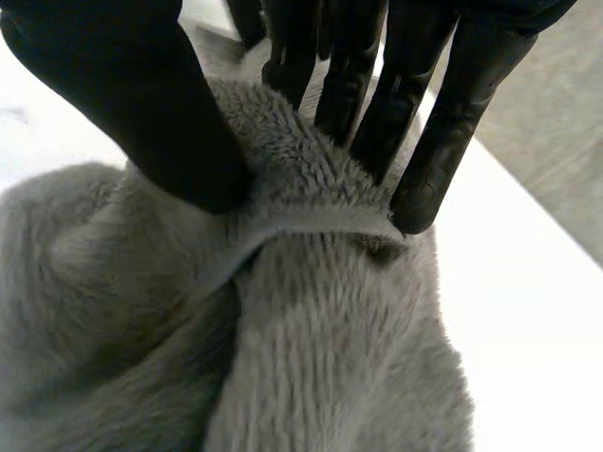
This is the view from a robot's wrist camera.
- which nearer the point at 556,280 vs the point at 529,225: The point at 556,280
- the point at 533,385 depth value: 24.3 cm
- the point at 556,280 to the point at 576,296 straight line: 2.9 cm
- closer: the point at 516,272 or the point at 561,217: The point at 516,272
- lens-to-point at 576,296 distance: 39.0 cm
